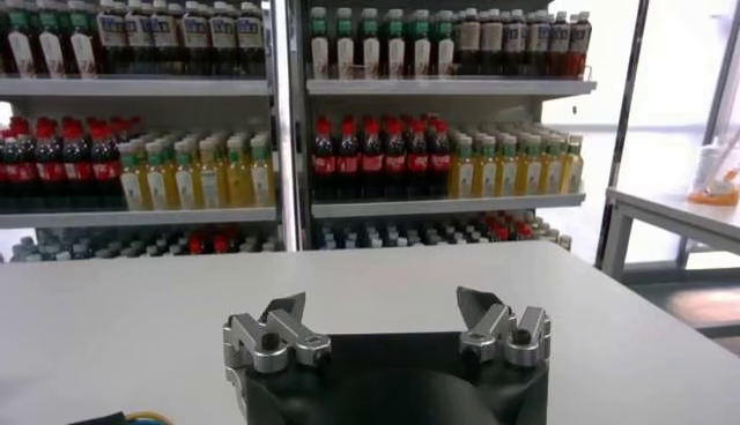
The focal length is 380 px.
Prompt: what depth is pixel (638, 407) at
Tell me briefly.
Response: Pixel (638, 407) sits 12.5 inches from the camera.

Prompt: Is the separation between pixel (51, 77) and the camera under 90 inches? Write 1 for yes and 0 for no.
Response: 1

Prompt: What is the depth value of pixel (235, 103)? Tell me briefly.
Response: Measured from the camera, pixel (235, 103) is 54.5 inches away.

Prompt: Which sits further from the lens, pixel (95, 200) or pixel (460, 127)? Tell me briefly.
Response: In this photo, of pixel (460, 127) and pixel (95, 200), the more distant one is pixel (460, 127).

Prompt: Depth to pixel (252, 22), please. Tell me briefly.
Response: Relative to the camera, pixel (252, 22) sits at a depth of 41.0 inches.

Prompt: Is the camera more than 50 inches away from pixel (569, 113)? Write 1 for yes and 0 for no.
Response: 1

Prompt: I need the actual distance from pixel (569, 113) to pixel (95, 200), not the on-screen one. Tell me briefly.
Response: Measured point to point, pixel (569, 113) and pixel (95, 200) are 67.9 inches apart.

